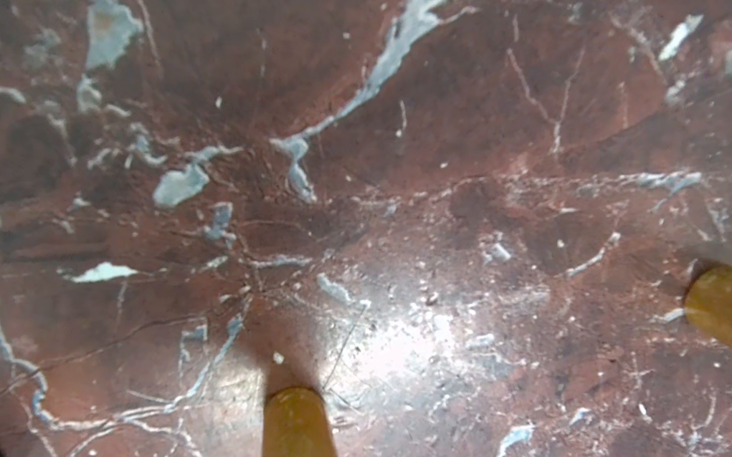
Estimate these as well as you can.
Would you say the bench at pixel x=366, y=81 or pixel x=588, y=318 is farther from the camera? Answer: Pixel x=588, y=318
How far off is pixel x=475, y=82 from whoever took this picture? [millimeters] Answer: Approximately 118 millimeters
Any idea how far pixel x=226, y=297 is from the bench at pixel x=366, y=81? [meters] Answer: Approximately 0.058 meters
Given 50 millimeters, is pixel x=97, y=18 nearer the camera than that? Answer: No
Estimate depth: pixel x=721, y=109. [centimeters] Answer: Approximately 13.2 centimeters
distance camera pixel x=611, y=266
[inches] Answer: Approximately 5.4 inches
